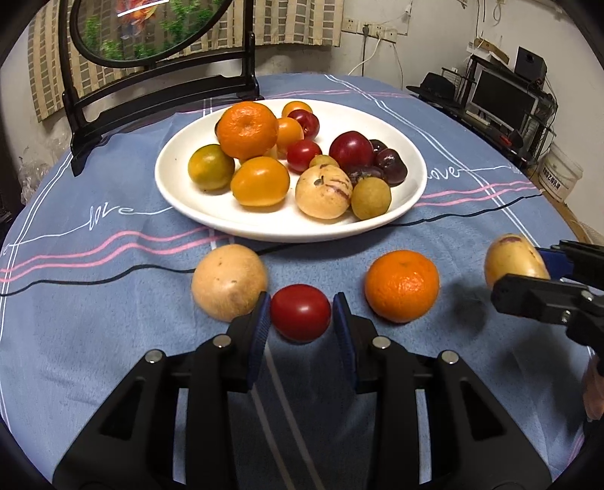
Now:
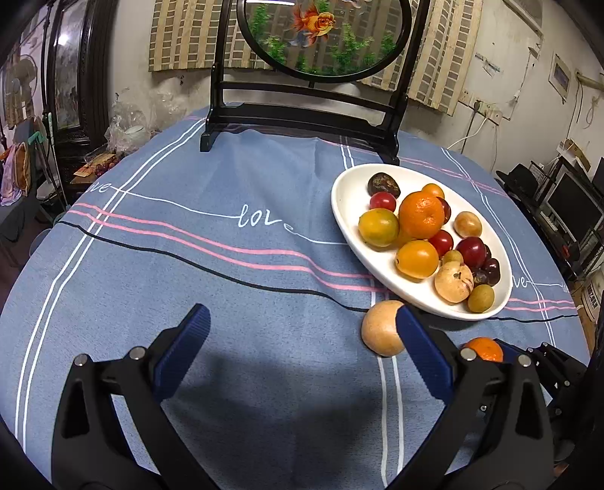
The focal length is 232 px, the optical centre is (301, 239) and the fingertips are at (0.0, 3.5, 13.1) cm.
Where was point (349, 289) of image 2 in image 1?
[184, 249]
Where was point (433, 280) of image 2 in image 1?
[295, 201]
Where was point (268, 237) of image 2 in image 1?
[107, 228]
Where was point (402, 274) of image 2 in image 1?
[248, 208]
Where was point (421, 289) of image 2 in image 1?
[280, 217]
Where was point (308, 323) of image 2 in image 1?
[139, 303]
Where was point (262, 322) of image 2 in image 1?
[108, 316]
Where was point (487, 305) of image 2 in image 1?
[380, 203]
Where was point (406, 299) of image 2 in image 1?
[252, 237]
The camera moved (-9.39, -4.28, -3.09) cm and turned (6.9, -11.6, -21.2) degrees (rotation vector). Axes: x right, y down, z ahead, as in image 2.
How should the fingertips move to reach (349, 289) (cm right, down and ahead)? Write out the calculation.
In image 1: (184, 249)
Lens distortion: too large to triangulate
Estimated depth ≈ 19.7 cm
Right of the camera ≈ 4.2 cm
Down from the camera ≈ 4.4 cm
Offset = (right, down, depth) - fingertips = (4.2, 4.4, 19.7) - (0.0, 3.5, 13.1) = (4.2, 0.9, 6.6) cm
If I closed now, would that point be between the fingertips? no
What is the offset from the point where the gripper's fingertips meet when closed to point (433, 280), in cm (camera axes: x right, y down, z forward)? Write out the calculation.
In image 1: (295, 201)
Lens distortion: too large to triangulate
Estimated depth ≈ 20.9 cm
Right of the camera ≈ 13.6 cm
Down from the camera ≈ 4.3 cm
Offset = (right, down, depth) - fingertips = (13.6, 4.3, 20.9) - (0.0, 3.5, 13.1) = (13.6, 0.8, 7.8) cm
If I closed now, would that point be between the fingertips? no
